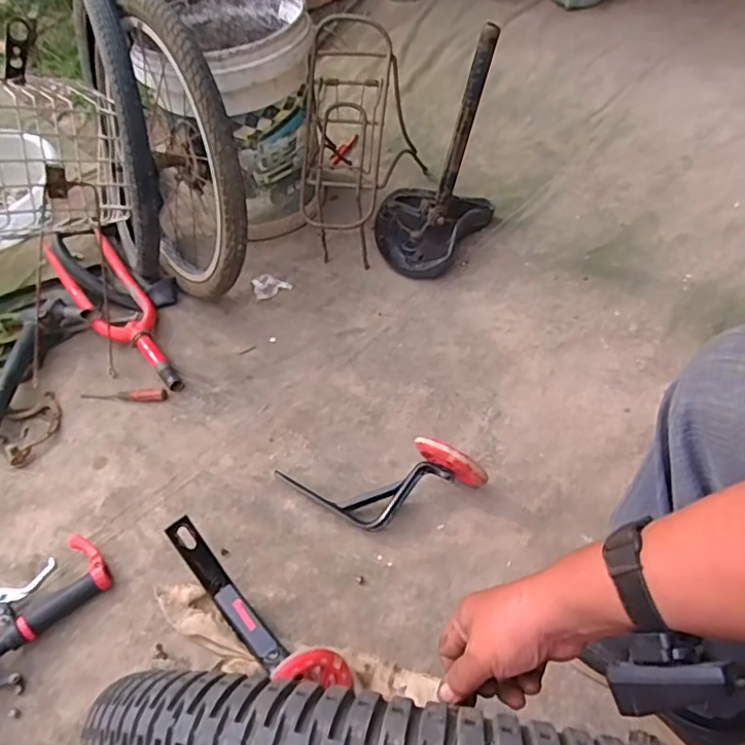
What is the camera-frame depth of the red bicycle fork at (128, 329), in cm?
103.5
